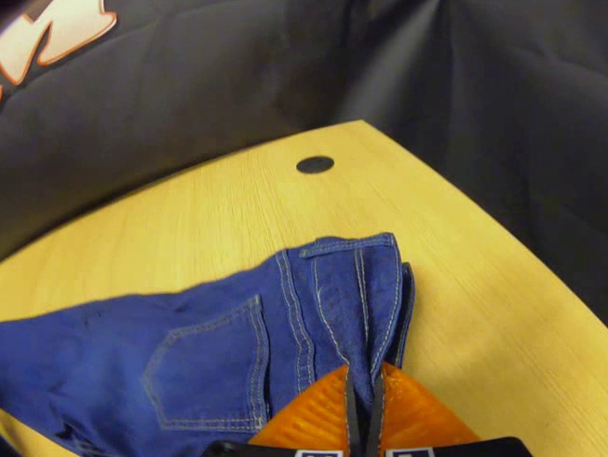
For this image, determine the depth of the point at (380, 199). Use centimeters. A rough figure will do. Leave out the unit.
33

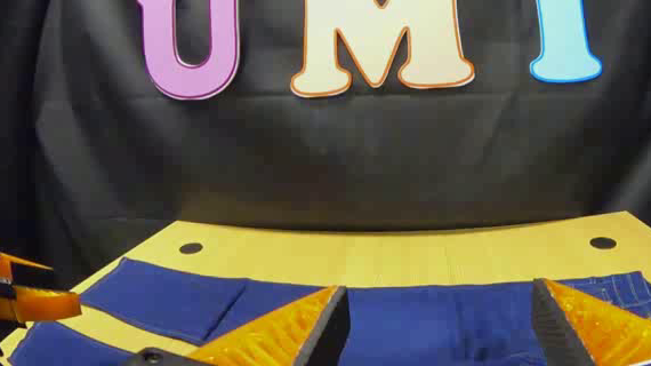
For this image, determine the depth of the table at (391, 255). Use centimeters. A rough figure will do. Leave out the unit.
66

